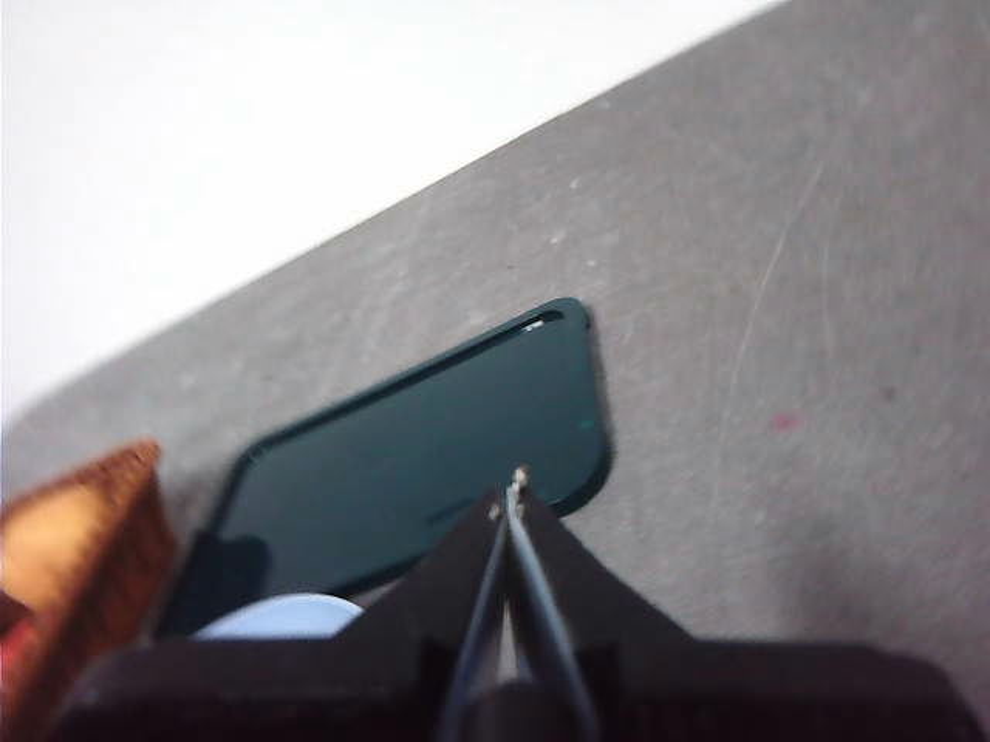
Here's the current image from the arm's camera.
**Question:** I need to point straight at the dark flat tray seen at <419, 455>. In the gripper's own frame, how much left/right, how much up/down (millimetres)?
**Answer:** Left: 47 mm; down: 104 mm

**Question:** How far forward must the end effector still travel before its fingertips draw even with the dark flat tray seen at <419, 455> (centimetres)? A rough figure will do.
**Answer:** 22 cm

